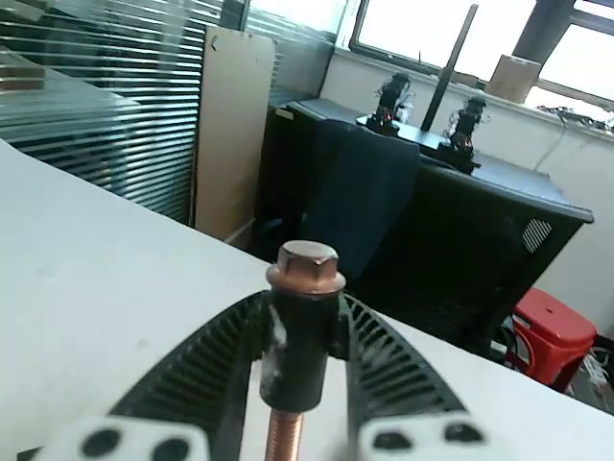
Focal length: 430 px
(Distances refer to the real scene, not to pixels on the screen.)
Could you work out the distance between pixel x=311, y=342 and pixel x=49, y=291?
42.7 cm or so.
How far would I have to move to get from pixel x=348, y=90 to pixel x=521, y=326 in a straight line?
That's roughly 135.9 cm.
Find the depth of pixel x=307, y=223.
That's 61.2 cm.
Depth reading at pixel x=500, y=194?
The depth is 58.0 cm.
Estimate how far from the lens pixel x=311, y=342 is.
12.2 cm.
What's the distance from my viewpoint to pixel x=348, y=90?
Maybe 214.6 cm.
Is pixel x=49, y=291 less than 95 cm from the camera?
yes
